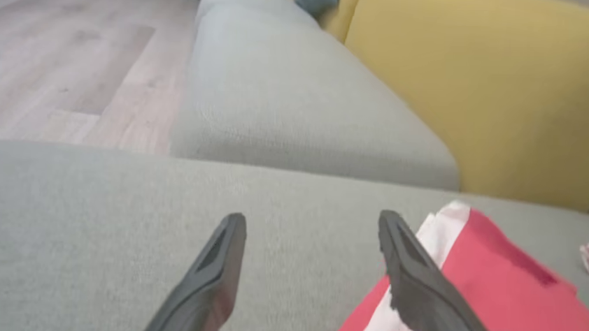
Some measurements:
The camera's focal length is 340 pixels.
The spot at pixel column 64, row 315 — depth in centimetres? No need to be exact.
The depth is 20 cm.

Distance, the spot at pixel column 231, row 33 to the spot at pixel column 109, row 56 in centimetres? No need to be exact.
It comes to 90 cm.

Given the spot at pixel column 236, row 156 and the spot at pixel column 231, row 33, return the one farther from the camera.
The spot at pixel column 231, row 33 is more distant.

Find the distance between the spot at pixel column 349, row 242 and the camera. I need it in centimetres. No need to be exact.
Depth: 32 cm.

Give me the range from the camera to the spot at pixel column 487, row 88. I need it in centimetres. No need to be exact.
Roughly 73 cm.

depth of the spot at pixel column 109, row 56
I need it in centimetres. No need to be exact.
About 159 cm.

